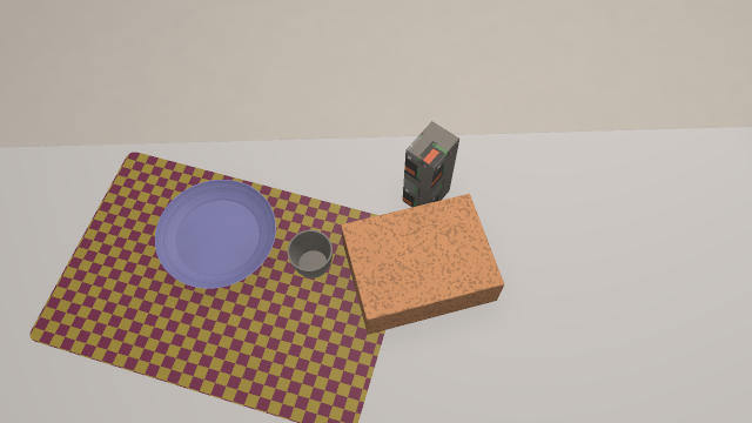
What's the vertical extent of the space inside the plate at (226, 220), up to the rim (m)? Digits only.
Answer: 0.015
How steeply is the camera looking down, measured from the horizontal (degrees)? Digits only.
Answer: 63
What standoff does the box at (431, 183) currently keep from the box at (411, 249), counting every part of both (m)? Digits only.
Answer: 0.008
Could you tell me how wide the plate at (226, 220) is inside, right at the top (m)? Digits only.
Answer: 0.157
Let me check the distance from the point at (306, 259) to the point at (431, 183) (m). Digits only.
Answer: 0.194
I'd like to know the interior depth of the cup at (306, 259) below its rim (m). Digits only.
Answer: 0.043
